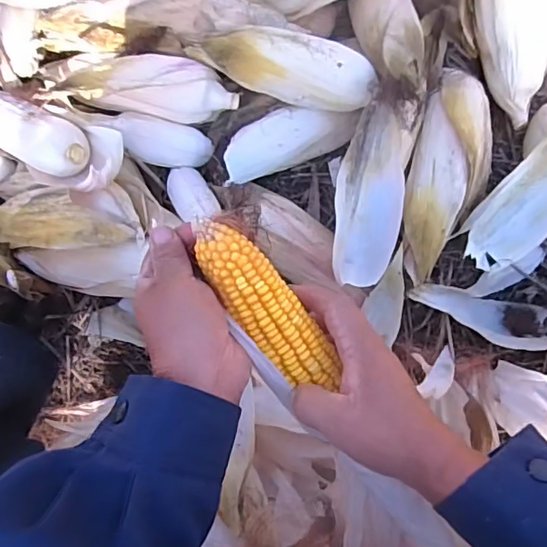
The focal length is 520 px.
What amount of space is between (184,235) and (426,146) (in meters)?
0.33

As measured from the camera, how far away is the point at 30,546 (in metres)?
0.23

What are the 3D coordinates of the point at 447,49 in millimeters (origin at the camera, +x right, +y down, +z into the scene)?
(202, -259, 640)

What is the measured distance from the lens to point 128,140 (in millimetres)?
558

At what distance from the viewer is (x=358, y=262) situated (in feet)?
1.82

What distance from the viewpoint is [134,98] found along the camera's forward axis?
56.4cm

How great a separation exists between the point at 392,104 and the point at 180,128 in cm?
22.3

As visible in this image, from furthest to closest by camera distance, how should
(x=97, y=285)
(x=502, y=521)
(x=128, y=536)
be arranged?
(x=97, y=285) > (x=502, y=521) > (x=128, y=536)

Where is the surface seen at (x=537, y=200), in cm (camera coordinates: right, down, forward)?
(27.9, -7.6, 57.3)

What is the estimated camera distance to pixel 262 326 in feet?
1.07

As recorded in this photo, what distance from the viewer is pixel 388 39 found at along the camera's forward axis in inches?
20.85

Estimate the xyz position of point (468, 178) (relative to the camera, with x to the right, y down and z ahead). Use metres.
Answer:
(0.199, -0.095, 0.552)

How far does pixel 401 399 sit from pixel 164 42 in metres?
0.44

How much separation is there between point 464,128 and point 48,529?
0.52 m

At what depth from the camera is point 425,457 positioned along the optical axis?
0.954 feet

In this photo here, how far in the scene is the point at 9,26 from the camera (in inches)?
22.90

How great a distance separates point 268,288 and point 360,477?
0.510 ft

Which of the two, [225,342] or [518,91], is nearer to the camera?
[225,342]

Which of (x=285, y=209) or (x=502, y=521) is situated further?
(x=285, y=209)

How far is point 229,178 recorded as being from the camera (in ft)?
1.81

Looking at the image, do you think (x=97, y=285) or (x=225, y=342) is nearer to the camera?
(x=225, y=342)

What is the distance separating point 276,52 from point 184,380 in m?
0.37

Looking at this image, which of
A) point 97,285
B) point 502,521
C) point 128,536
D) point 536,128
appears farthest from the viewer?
point 536,128
